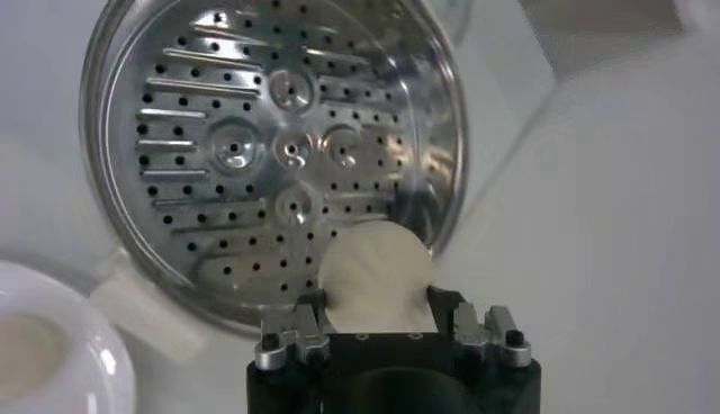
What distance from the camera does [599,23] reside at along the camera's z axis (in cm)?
76.0

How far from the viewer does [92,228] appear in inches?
15.18

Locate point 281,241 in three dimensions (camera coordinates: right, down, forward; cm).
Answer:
(-7.4, 2.5, 33.7)

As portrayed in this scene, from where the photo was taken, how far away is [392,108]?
388mm

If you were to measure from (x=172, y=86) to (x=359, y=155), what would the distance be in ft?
0.566

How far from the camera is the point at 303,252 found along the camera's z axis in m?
0.348

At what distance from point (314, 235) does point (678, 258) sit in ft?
1.535

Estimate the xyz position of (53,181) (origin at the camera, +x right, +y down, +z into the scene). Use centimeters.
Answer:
(-31.0, -3.2, 36.7)

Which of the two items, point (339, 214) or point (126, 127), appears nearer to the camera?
point (126, 127)

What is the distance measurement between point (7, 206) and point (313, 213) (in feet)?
0.964

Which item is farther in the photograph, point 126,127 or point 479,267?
point 479,267

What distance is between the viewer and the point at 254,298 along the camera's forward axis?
32.7 centimetres

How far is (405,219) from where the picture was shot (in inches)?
14.88

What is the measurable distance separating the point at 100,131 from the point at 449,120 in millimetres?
283

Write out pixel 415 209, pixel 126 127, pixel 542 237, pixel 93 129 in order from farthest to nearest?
pixel 542 237 > pixel 415 209 > pixel 126 127 > pixel 93 129

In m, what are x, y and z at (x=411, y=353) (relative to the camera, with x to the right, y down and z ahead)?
(0.020, 0.057, 0.152)

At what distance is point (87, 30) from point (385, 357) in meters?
0.443

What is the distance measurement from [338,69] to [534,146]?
0.460m

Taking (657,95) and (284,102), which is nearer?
(284,102)

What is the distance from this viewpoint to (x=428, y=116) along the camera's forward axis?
377 millimetres

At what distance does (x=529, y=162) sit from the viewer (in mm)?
652

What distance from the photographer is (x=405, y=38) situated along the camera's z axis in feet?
1.127

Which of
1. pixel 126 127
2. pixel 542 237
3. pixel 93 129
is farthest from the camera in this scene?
pixel 542 237
